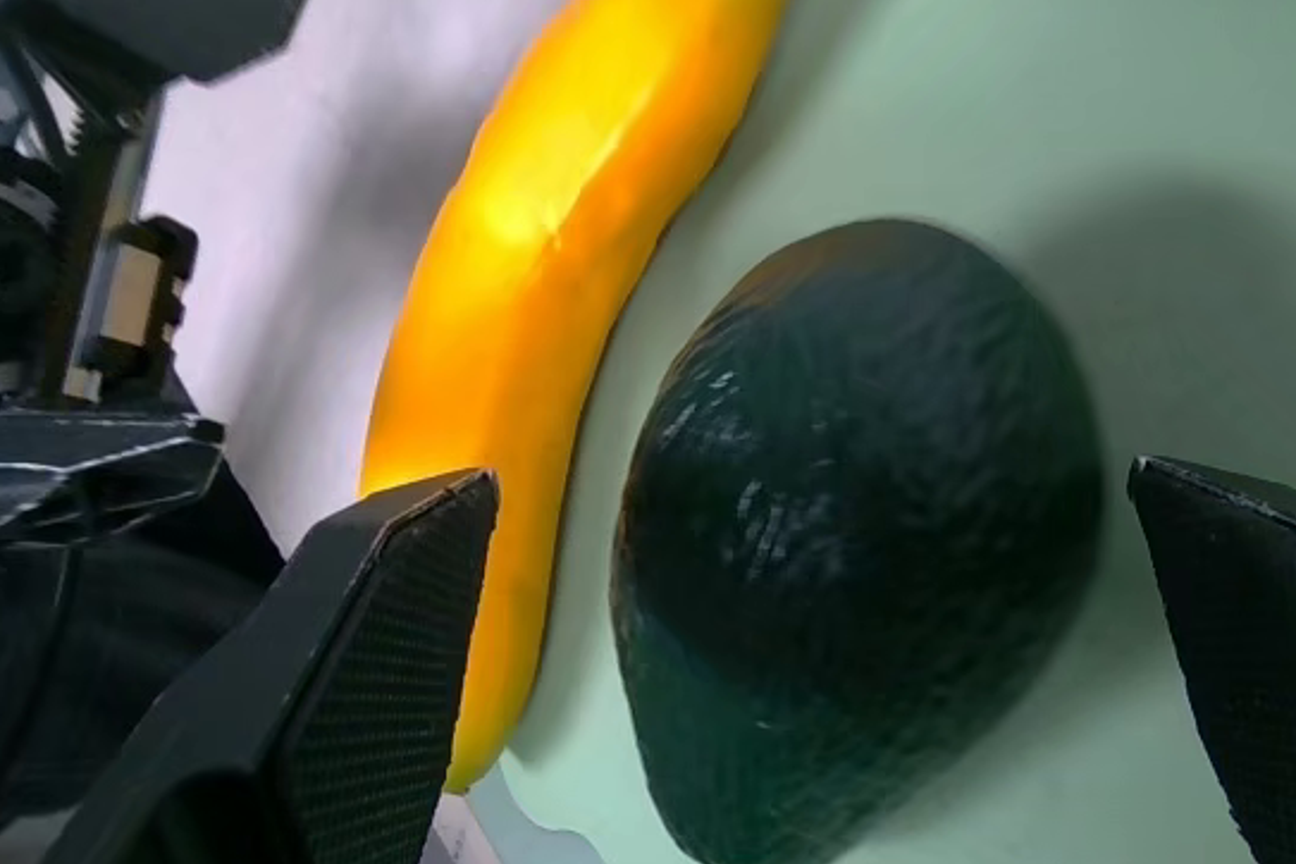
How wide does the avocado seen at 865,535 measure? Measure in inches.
Around 2.7 in

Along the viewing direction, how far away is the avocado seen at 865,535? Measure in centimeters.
Around 9.3 cm

